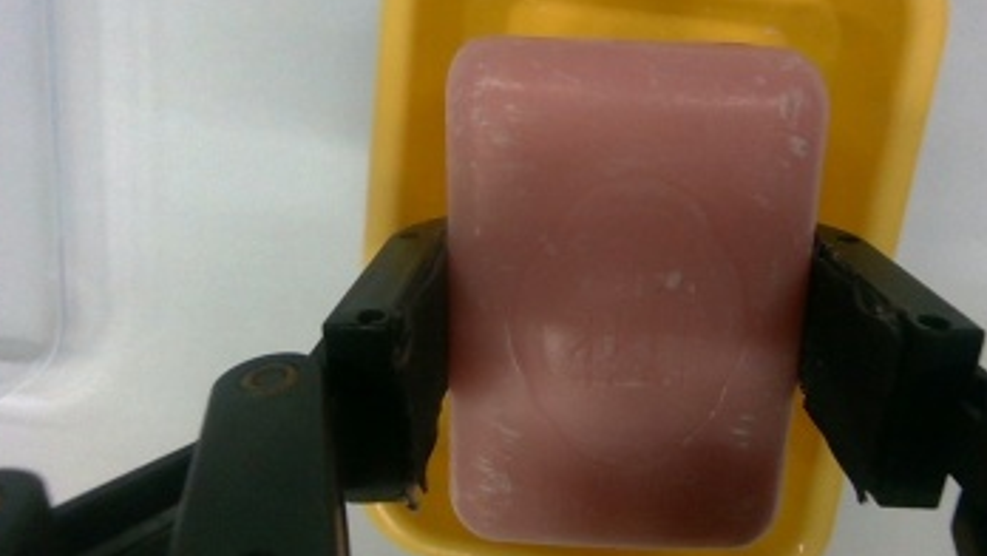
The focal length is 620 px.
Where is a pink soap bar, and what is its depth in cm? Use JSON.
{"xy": [636, 310], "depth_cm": 7.6}
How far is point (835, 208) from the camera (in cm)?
11.4
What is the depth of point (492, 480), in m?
0.082
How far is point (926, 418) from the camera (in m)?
0.064
